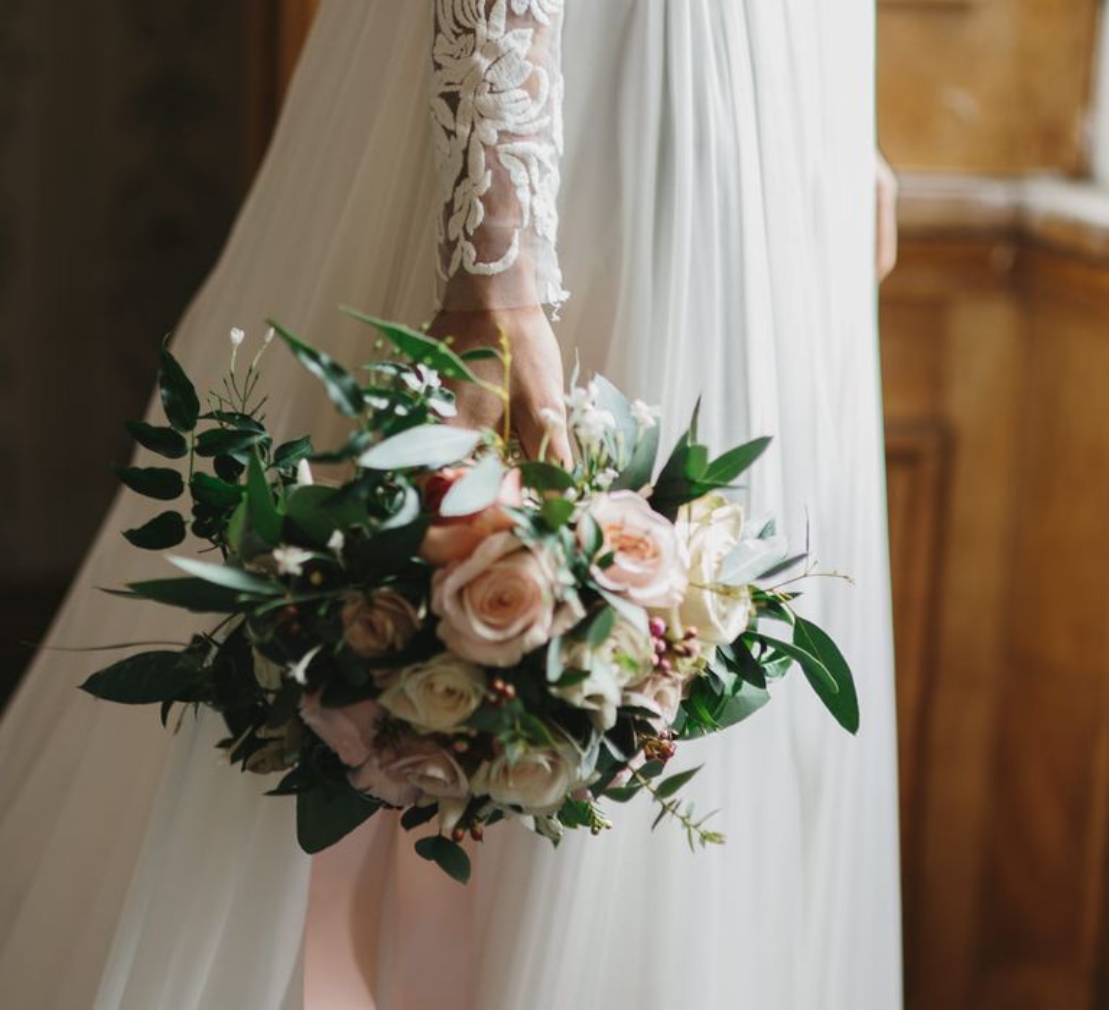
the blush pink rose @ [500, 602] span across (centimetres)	7.0
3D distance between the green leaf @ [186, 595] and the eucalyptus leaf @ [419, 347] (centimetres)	16.8
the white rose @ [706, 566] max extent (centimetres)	7.6
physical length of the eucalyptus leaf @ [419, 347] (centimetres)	7.5
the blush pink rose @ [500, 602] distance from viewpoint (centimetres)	106.7
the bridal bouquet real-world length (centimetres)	36.2
